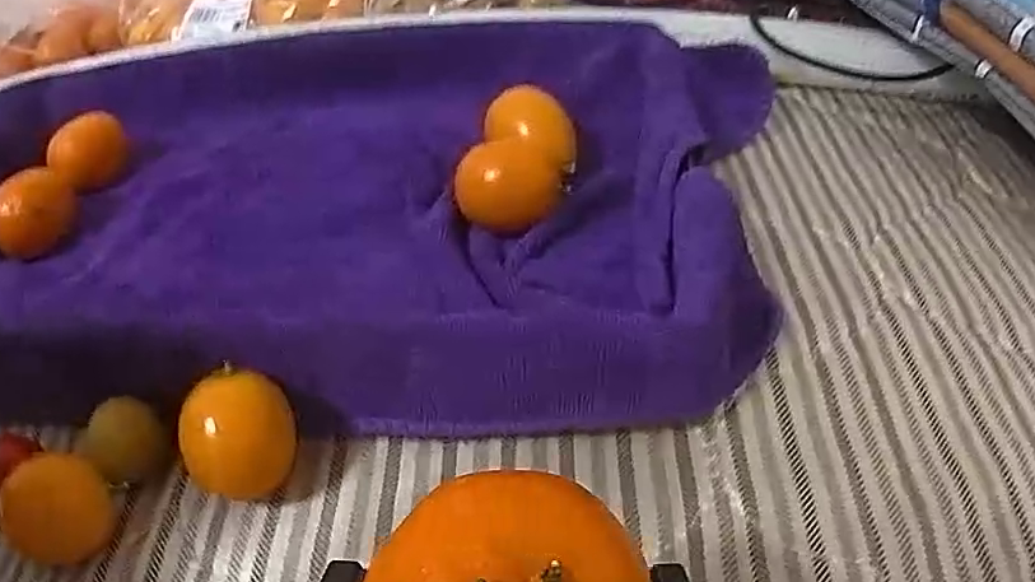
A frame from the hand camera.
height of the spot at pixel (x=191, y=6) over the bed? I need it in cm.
3.3 centimeters
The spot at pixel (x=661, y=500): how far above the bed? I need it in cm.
0.0 centimeters
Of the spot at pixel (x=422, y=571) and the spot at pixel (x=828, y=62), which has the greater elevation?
The spot at pixel (x=422, y=571)
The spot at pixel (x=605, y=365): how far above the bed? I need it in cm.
2.6 centimeters
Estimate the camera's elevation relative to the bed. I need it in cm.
16.9 centimeters
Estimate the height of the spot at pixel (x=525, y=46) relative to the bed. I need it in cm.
2.9 centimeters
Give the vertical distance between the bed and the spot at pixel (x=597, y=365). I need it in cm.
2.6 centimeters
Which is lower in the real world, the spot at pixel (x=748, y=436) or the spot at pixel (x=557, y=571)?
The spot at pixel (x=748, y=436)
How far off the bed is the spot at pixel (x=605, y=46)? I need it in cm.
3.2 centimeters
